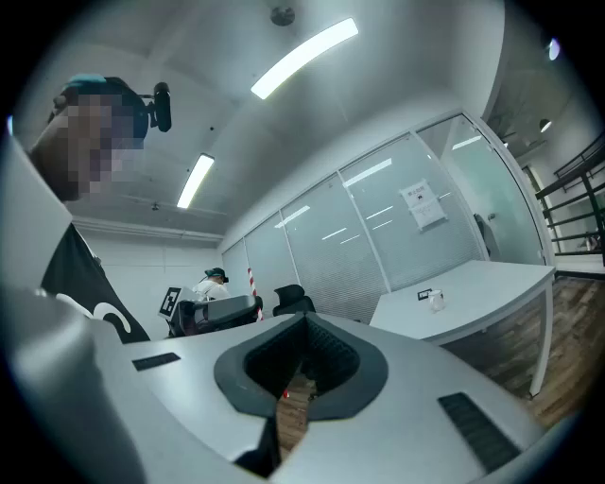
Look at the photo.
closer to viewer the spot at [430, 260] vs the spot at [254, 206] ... the spot at [430, 260]
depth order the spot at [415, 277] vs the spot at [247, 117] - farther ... the spot at [247, 117]
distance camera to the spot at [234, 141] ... 204 cm
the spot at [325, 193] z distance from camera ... 188 cm
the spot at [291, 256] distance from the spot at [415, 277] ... 158 cm
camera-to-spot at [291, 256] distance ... 208 cm
